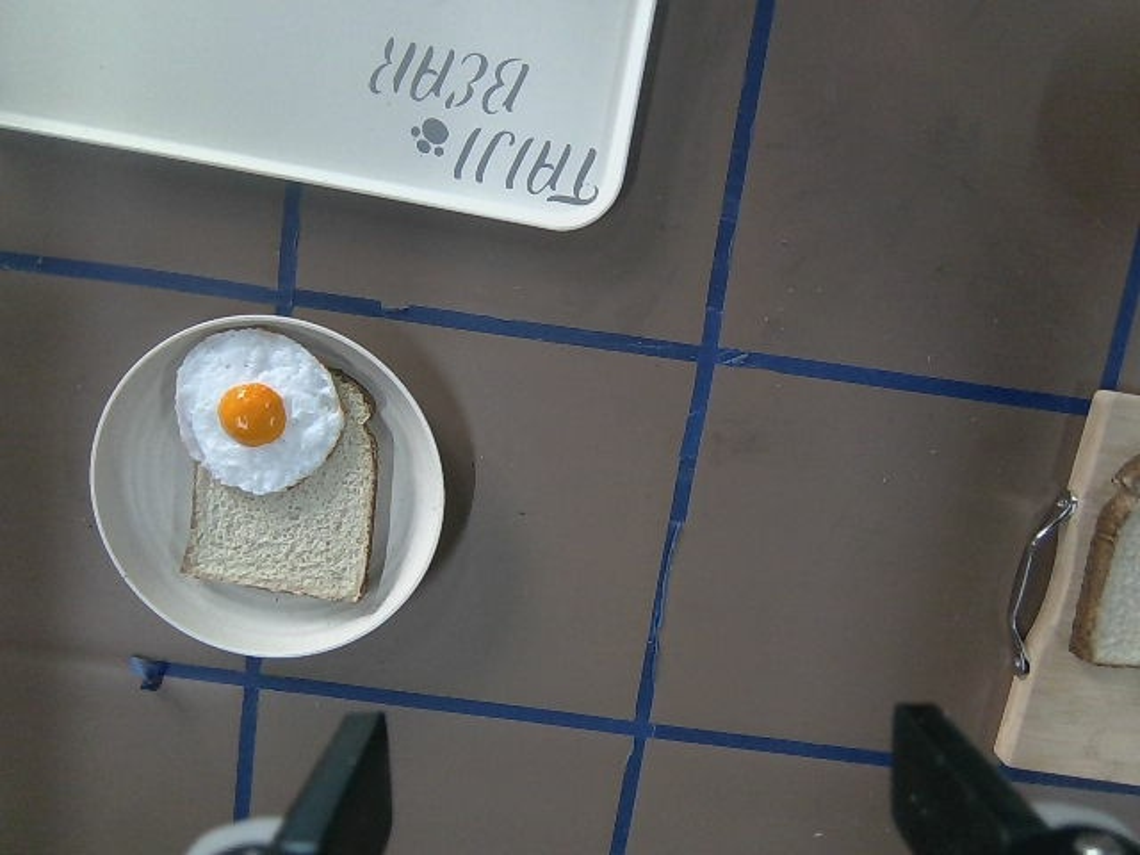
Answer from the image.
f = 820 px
Say right or left: which way should the egg at (259, 414) move to be centred horizontally in this photo? right
With an aperture of 20cm, is the gripper wide enough for the egg at (259, 414)? (yes/no) yes
To get the bread at (298, 538) to the horizontal middle of the wrist-camera image, which way does it need to be moved sideways? right
